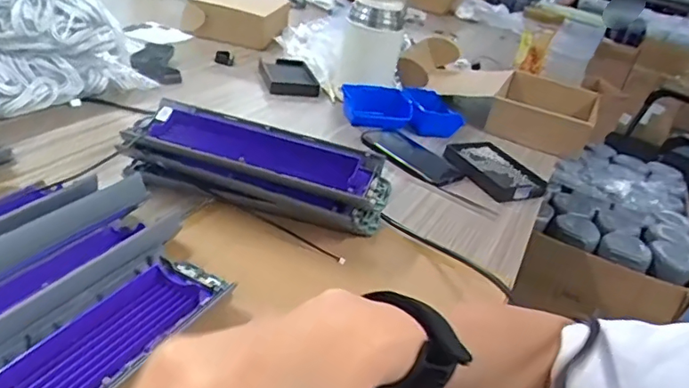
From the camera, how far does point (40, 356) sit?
38.3 cm

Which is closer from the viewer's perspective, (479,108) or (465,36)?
(479,108)

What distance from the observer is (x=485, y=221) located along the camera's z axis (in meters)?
0.740

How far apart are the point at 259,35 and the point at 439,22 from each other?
1.056 m

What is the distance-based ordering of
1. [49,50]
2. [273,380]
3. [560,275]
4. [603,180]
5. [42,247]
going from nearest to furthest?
[273,380], [42,247], [49,50], [560,275], [603,180]

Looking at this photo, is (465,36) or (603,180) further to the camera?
(465,36)

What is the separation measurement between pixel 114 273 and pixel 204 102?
0.630 meters

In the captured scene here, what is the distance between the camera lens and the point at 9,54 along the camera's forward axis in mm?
750

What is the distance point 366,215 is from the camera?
592 mm

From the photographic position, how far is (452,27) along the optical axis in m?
2.133

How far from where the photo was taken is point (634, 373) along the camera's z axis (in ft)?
0.915

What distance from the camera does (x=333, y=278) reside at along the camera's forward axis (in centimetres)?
55.1

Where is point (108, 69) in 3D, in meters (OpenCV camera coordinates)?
(-0.380, -0.199, 0.886)

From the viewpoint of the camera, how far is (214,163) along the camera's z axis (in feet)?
1.908

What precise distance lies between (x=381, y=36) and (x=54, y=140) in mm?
582

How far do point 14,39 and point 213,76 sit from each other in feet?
1.316

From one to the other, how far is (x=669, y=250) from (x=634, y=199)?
7.11 inches

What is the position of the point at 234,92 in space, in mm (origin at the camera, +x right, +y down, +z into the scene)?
(-212, -195, 1065)

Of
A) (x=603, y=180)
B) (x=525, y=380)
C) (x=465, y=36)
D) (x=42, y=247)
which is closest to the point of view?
(x=525, y=380)

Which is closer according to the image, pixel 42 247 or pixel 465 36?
pixel 42 247

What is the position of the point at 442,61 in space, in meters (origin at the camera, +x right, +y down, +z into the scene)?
(0.227, -0.304, 1.271)

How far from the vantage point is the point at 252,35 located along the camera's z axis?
4.271 ft

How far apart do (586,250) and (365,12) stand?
1.917 feet
